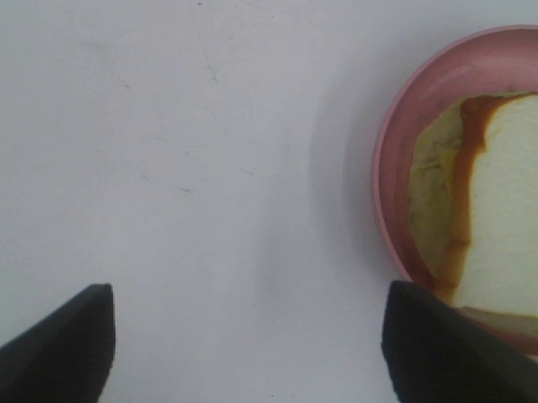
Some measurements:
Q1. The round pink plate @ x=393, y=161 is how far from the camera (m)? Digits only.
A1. 0.302

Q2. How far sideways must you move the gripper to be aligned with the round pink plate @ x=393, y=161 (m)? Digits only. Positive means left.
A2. -0.100

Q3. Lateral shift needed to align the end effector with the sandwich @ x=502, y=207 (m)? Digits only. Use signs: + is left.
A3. -0.149

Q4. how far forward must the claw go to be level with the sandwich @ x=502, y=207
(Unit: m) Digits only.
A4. 0.139

